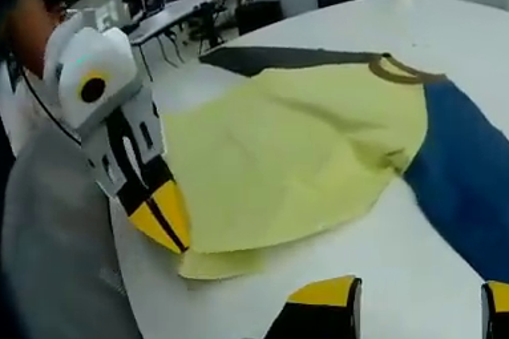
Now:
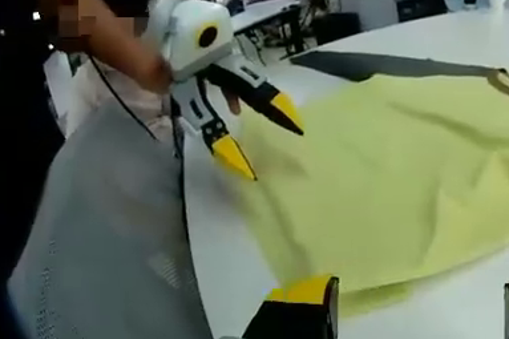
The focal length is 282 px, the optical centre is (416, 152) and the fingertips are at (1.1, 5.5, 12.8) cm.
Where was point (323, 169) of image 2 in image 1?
[207, 162]
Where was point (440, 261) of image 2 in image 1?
[279, 235]
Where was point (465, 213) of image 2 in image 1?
[309, 193]
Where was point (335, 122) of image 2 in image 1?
[223, 118]
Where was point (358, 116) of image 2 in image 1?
[242, 110]
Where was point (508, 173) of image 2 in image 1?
[358, 155]
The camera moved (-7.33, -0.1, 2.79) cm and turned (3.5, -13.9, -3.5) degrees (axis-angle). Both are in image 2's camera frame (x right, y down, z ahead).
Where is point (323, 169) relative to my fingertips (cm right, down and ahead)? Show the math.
In image 1: (207, 162)
Lens distortion: too large to triangulate
Depth by eye ≈ 27.5 cm
Right of the camera ≈ -9.4 cm
Down from the camera ≈ 1.7 cm
Offset = (right, down, depth) − fingertips = (-9.4, 1.7, 27.5) − (1.1, 5.5, 12.8) = (-10.5, -3.8, 14.7) cm
Between the fingers? no
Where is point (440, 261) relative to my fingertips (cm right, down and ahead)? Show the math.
In image 1: (279, 235)
Lens distortion: too large to triangulate
Depth by eye ≈ 18.6 cm
Right of the camera ≈ 1.7 cm
Down from the camera ≈ 7.6 cm
Offset = (right, down, depth) − fingertips = (1.7, 7.6, 18.6) − (1.1, 5.5, 12.8) = (0.6, 2.1, 5.8) cm
Between the fingers? no
